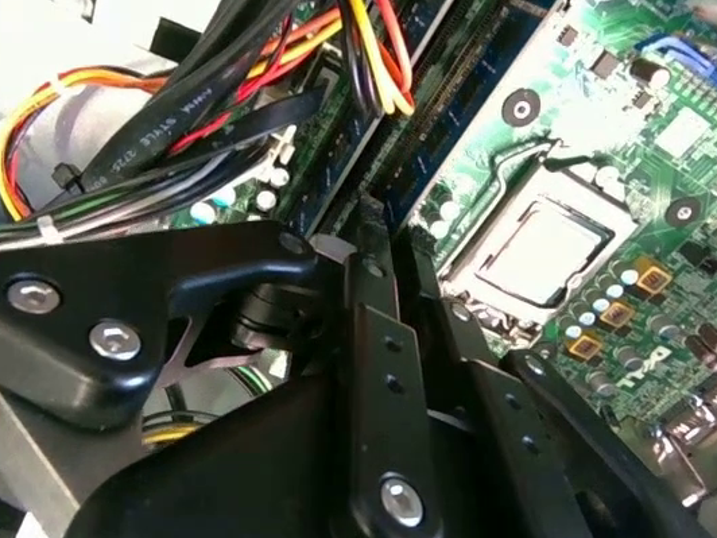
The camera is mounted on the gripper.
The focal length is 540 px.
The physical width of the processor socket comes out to 55 millimetres.
